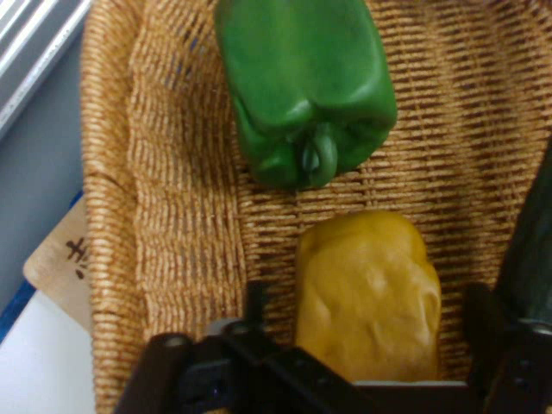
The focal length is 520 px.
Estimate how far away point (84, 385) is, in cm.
23.5
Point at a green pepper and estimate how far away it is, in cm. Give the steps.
Position in the image: (307, 86)
Opposite edges: (233, 101), (387, 67)
Size in pixels = sqrt((387 - 233)^2 + (101 - 67)^2) = 158 px
Real size ≈ 5.8 cm
Depth = focal length * real size / size in pixels = 520 * 5.8 / 158 = 19.1 cm
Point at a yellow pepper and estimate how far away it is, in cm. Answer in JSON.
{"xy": [371, 292], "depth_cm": 18.2}
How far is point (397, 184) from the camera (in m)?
0.241
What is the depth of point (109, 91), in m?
0.193
